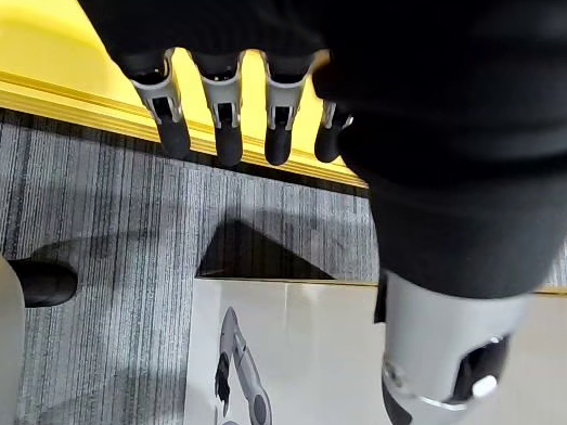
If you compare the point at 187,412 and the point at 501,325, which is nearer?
the point at 501,325

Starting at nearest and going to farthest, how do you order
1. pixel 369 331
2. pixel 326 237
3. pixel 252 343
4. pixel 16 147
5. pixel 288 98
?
pixel 288 98, pixel 369 331, pixel 252 343, pixel 16 147, pixel 326 237

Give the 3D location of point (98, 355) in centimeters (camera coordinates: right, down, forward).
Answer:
(-28.0, 21.5, 46.4)

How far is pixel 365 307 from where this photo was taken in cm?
20.7

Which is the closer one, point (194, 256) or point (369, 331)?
point (369, 331)

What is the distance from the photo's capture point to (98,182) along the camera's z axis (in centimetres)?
51.6

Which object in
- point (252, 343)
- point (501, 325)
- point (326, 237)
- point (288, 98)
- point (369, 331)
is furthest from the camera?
point (326, 237)

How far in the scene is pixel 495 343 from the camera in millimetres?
76

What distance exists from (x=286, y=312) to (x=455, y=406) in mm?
203

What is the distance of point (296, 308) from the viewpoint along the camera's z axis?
0.271 meters

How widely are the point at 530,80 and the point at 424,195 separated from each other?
2.0 centimetres

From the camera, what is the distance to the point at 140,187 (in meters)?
0.545

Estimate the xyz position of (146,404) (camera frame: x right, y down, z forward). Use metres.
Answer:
(-0.215, 0.303, 0.481)

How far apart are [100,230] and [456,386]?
0.538 metres

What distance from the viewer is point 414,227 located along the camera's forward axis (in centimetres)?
6.2

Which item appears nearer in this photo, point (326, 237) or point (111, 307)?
point (111, 307)

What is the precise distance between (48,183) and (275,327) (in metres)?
0.425

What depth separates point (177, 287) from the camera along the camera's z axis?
0.541 metres

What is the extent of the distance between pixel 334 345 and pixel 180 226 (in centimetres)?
40.6

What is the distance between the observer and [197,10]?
0.070m

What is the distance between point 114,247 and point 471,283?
54.3 centimetres

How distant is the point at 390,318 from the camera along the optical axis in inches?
3.42

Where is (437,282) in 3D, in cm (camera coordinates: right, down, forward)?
(3.1, 1.4, 6.6)
